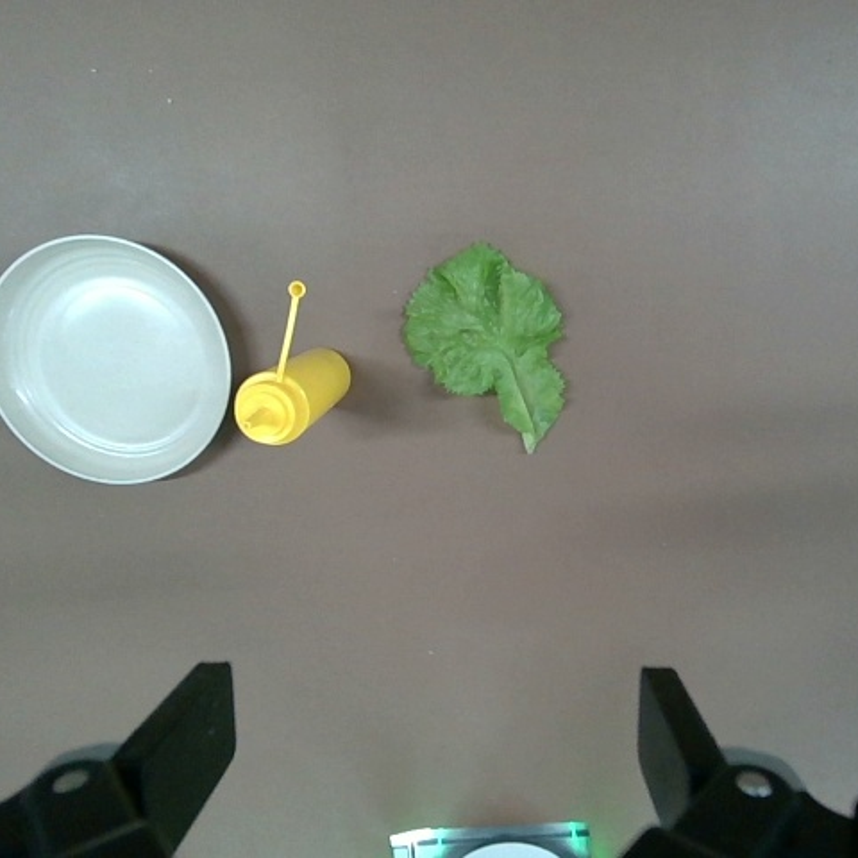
**Question:** How wide must the gripper open to fit around the ruffled green lettuce leaf @ (490, 338)?
**Answer:** 144 millimetres

**Question:** For this image, determine the depth of the ruffled green lettuce leaf @ (490, 338).
**Answer:** 553 millimetres

